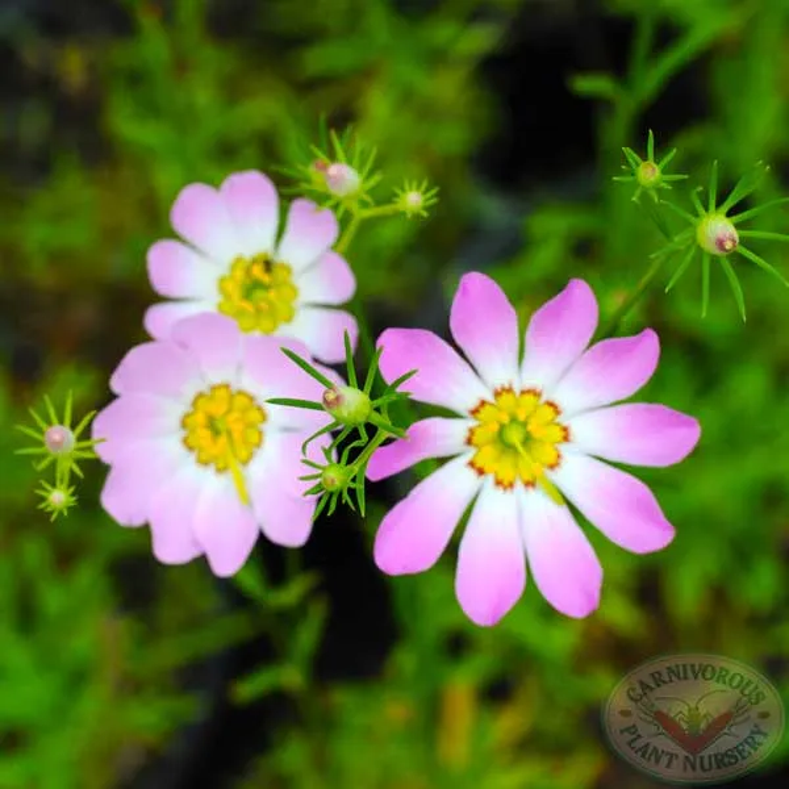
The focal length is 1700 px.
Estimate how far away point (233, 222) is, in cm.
27.3
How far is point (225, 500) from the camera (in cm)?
25.9
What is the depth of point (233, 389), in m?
0.261
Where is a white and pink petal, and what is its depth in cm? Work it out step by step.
Location: (491, 558)
Edges: (484, 626), (497, 488)
Size in the image = √((497 − 484)² + (626 − 488)²) = 139 px
True size ≈ 2.0 cm
Distance = focal length × true size ÷ size in the image = 1700 × 2.0 ÷ 139 = 24.5 cm
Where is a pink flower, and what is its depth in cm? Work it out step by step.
Location: (526, 450)
Edges: (497, 621), (571, 282)
Size in the image = √((571 − 497)² + (621 − 282)²) = 347 px
True size ≈ 5.0 cm
Distance = focal length × true size ÷ size in the image = 1700 × 5.0 ÷ 347 = 24.5 cm
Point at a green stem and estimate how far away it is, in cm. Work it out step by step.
Location: (631, 299)
Edges: (601, 338), (663, 258)
Size in the image = √((663 − 601)² + (338 − 258)²) = 101 px
True size ≈ 1.4 cm
Distance = focal length × true size ÷ size in the image = 1700 × 1.4 ÷ 101 = 23.6 cm
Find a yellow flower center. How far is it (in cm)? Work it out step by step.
Location: (224, 430)
Edges: (215, 385), (245, 502)
Size in the image = √((245 − 215)² + (502 − 385)²) = 121 px
True size ≈ 1.9 cm
Distance = focal length × true size ÷ size in the image = 1700 × 1.9 ÷ 121 = 26.7 cm
